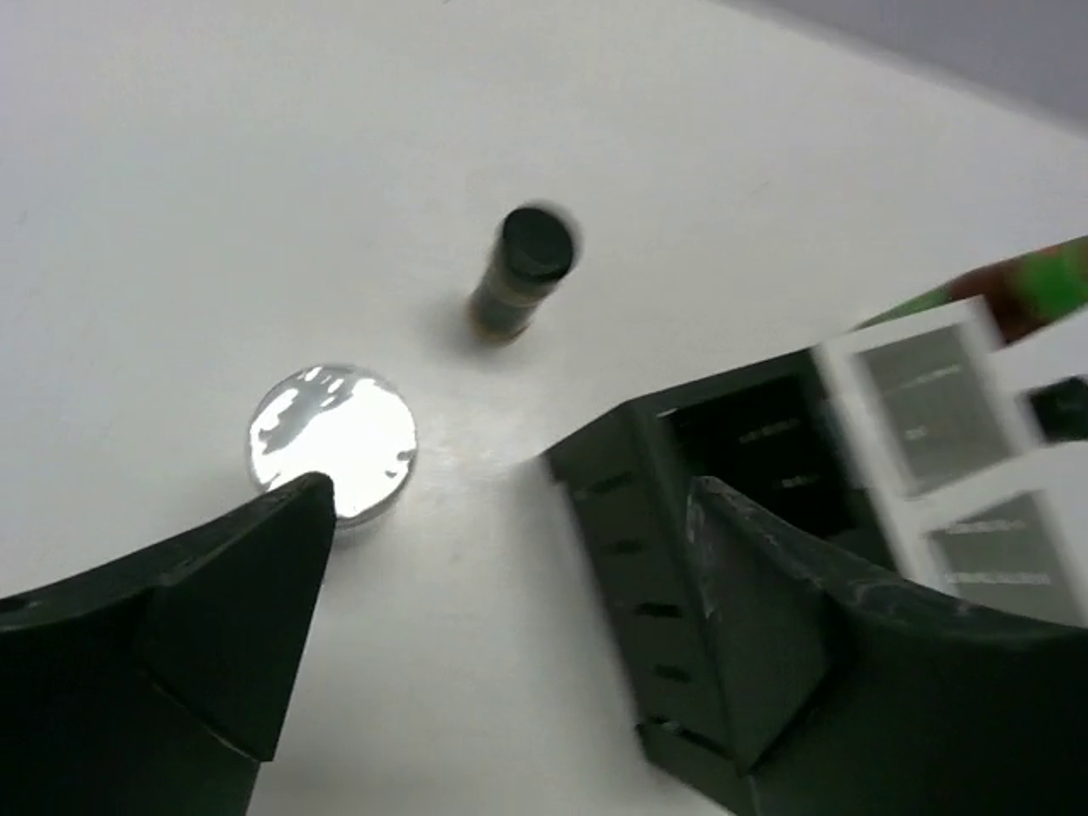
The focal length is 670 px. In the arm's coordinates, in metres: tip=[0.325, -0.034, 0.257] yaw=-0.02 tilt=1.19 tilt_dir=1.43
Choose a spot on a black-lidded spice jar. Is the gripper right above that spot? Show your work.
Black-lidded spice jar: at (534, 254)
Going straight down, the gripper lands at: (398, 563)
Error right in the image ≈ 0.044 m
Error up in the image ≈ 0.139 m
Image right, in the arm's axes = (cos(yaw), sin(yaw)) = (cos(-0.02), sin(-0.02)) = (1.000, -0.020)
Image up, in the arm's axes = (-sin(yaw), cos(yaw)) = (0.020, 1.000)
Move = error right × image right + error up × image up = 0.044 × (1.000, -0.020) + 0.139 × (0.020, 1.000) = (0.047, 0.138) m
New position = tip + move = (0.325, -0.034) + (0.047, 0.138) = (0.372, 0.104) m
Distance to move = √(0.047² + 0.138²) = 0.146 m
Lined up (within 0.02 m)? 0.146 ≥ 0.02, so no
